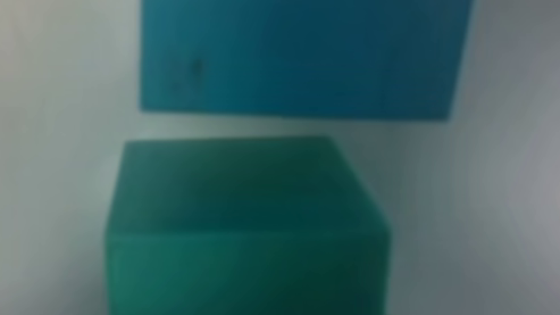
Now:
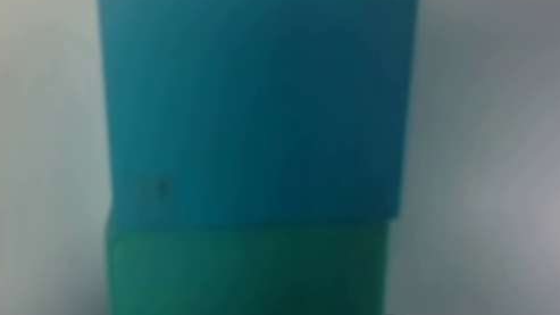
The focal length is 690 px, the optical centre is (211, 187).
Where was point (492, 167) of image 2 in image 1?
[549, 99]
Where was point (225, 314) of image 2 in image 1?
[264, 230]
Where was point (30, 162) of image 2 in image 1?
[60, 61]
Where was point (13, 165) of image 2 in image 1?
[42, 64]
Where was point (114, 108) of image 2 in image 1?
out of view
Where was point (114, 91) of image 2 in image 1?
out of view
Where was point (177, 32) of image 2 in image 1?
out of view
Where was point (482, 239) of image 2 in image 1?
[530, 176]
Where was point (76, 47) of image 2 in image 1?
out of view
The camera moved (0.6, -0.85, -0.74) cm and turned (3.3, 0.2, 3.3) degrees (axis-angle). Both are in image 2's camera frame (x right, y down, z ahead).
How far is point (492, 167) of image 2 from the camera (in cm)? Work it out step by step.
Same point in image 1: (549, 99)
Lens distortion: small
Corrected for the turn = (549, 99) rotated by (-3.3, -0.2, -3.3) degrees = (539, 120)
Shift in x = 539 − 492 = 47 px
Pixels from centre = 539 − 211 = 328 px
Depth = (focal length × move right − pixels from centre × move ahead) / shift = (690 × 0.6 − 328 × (-0.74)) / 47 = (414 − (-242.72)) / 47 = 656.72 / 47 = 14.0 cm
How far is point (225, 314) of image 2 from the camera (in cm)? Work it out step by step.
Same point in image 1: (264, 230)
Lens distortion: small
Corrected for the turn = (264, 230) rotated by (-3.3, -0.2, -3.3) degrees = (265, 267)
Shift in y = 267 − 314 = -47 px
Pixels from centre = 267 − 187 = 80 px
Depth = (focal length × move down − pixels from centre × move ahead) / shift = (690 × (-0.85) − 80 × (-0.74)) / (-47) = (-586.5 − (-59.2)) / (-47) = -527.3 / (-47) = 11.2 cm
